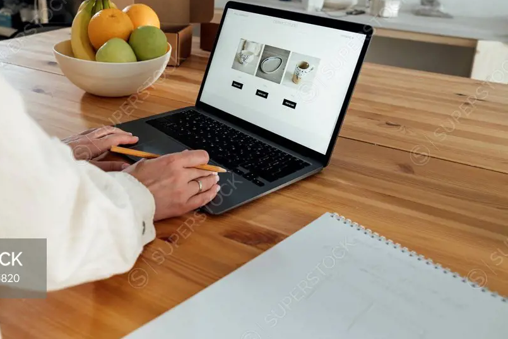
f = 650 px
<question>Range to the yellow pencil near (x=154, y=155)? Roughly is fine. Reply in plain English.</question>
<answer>Looks like 0.95 meters.</answer>
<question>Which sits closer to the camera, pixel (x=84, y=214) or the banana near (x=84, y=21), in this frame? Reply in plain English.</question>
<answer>Going with pixel (x=84, y=214).</answer>
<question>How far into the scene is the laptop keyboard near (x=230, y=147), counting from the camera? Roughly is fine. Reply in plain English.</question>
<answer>It's about 1.00 meters away.</answer>
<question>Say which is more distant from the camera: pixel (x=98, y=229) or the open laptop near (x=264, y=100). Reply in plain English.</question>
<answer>It would be the open laptop near (x=264, y=100).</answer>
